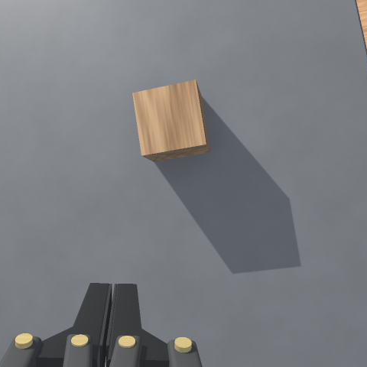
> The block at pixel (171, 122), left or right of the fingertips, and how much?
Approximately 3.4 cm to the right.
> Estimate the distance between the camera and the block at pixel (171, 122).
The camera is 37.7 cm from the block at pixel (171, 122).
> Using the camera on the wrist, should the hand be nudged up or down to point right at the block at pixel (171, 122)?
Shift up.
